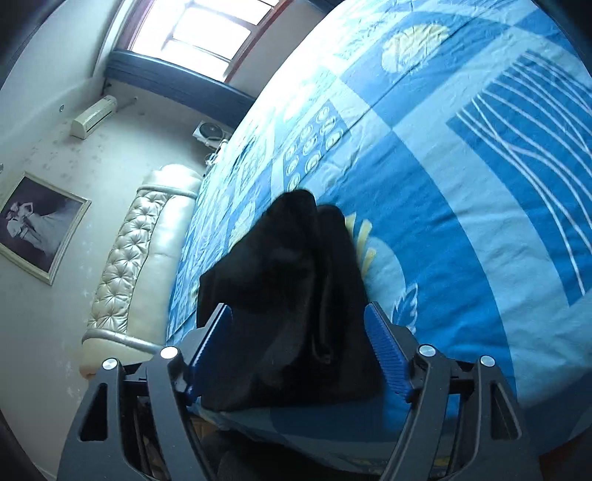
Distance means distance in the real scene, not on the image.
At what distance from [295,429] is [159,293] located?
1356 millimetres

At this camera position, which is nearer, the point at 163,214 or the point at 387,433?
the point at 387,433

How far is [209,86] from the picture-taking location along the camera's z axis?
2.202m

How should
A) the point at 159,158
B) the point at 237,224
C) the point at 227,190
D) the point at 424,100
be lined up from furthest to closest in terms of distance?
1. the point at 159,158
2. the point at 227,190
3. the point at 237,224
4. the point at 424,100

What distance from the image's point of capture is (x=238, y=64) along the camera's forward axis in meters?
2.110

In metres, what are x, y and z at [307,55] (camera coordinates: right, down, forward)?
(0.034, -0.789, 0.682)

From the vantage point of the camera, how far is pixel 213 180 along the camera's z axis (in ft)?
4.553

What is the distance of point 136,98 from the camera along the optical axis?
2042 millimetres

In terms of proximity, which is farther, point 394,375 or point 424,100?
point 424,100

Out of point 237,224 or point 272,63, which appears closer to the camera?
point 237,224

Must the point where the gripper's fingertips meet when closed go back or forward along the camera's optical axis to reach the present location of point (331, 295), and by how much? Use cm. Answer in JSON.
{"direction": "forward", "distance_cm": 4.4}

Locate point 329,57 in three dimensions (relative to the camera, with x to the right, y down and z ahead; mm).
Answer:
(82, -516, 450)

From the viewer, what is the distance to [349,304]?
0.545 feet

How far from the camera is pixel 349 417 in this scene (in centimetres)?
13.5

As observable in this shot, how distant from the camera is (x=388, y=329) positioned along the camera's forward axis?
0.088 meters

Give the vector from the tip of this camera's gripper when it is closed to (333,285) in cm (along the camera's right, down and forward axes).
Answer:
(2.6, -0.7, 4.8)

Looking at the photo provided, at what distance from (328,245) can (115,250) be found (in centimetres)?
168.7

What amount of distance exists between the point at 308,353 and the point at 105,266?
1670 millimetres

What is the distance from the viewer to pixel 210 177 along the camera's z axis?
1665 millimetres

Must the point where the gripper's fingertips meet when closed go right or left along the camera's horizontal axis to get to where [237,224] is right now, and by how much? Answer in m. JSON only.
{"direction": "left", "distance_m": 0.150}

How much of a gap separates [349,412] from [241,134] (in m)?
1.310

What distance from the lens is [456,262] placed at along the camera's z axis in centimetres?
11.5

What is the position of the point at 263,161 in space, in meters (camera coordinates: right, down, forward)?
(-0.092, -0.222, 0.546)

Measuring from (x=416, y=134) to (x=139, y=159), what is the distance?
105.88 inches

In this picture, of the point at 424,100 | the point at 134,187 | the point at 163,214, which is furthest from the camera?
the point at 134,187

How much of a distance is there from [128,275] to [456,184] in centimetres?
162.7

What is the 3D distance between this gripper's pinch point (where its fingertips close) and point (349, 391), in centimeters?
7.8
